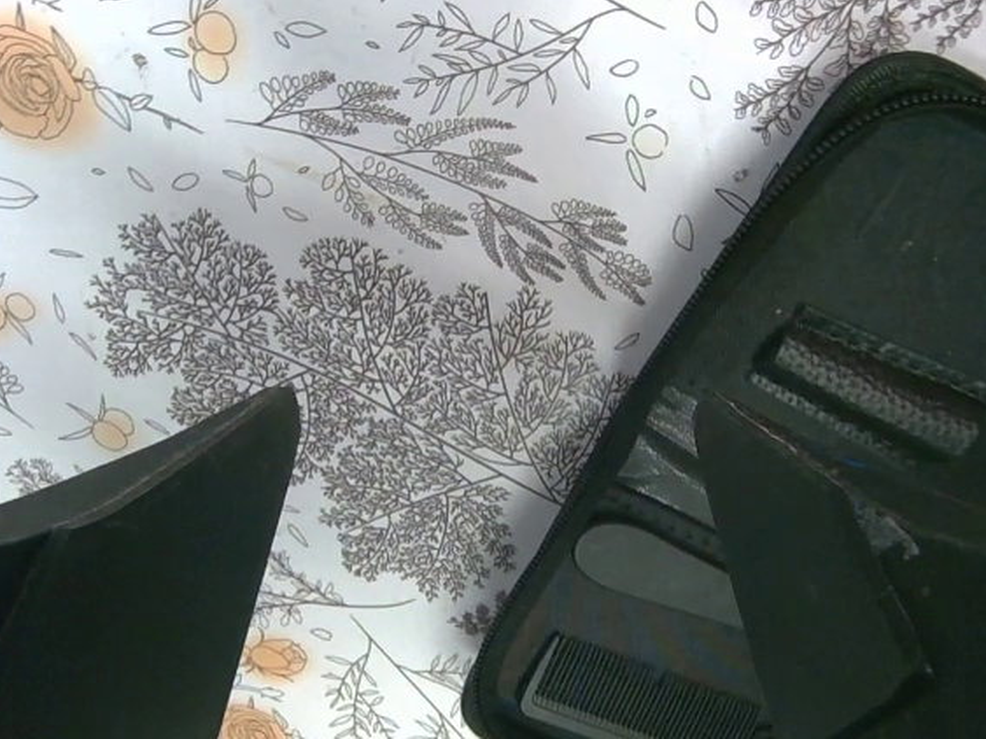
Forward gap along the approach axis between gripper tips and the black case at (853,410)? Reply in plain English. Answer: Around 1.2 cm forward.
Looking at the image, is the black case at (853,410) situated on the gripper's left or right? Reply in plain English. Answer: Right, that's it.
I want to know the distance between the gripper fingertips and the narrow black comb at (589,690). Reply in plain English. Answer: It measures 10.2 cm.
